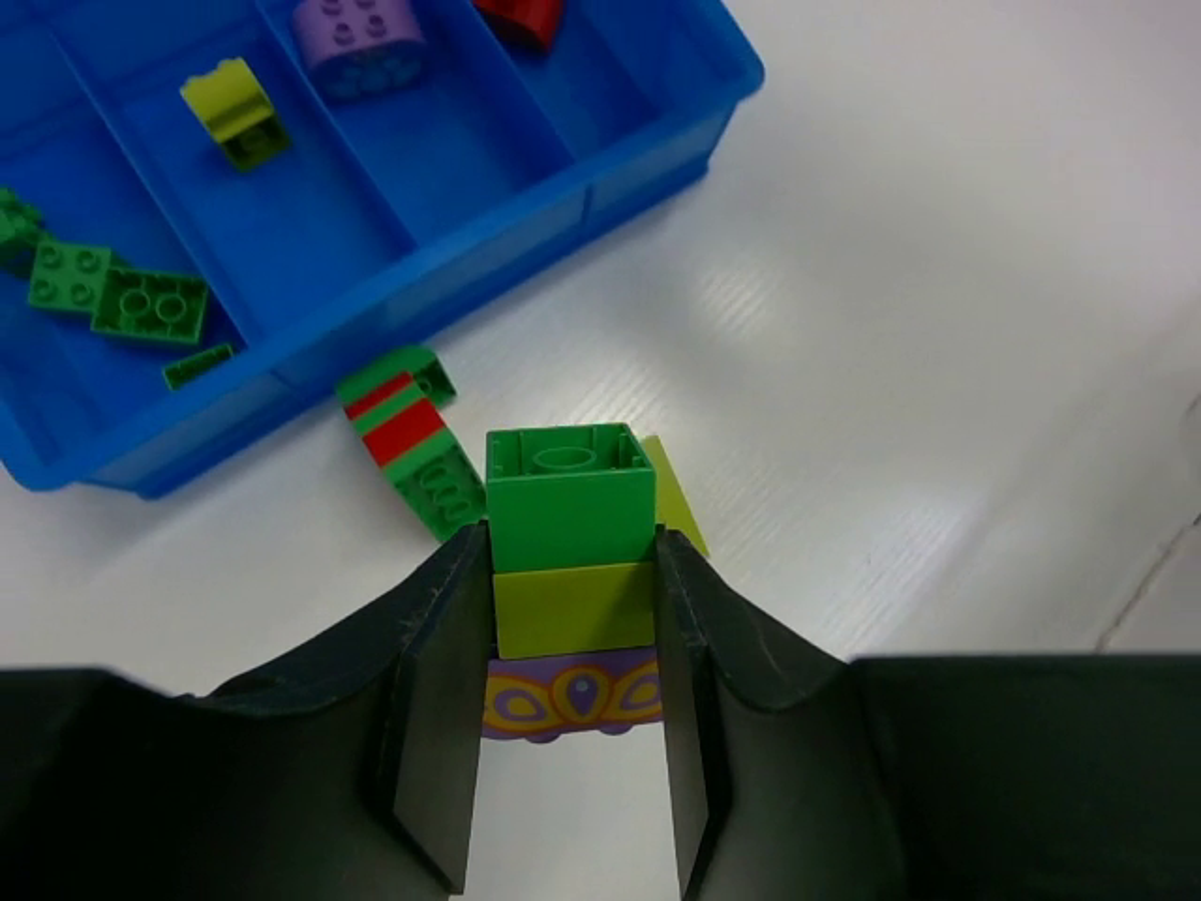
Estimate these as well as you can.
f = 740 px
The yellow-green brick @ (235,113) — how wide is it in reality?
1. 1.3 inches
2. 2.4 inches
1
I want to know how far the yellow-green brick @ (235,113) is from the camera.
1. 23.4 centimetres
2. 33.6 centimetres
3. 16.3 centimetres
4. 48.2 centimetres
2
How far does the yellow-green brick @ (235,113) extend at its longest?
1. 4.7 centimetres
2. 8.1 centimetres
1
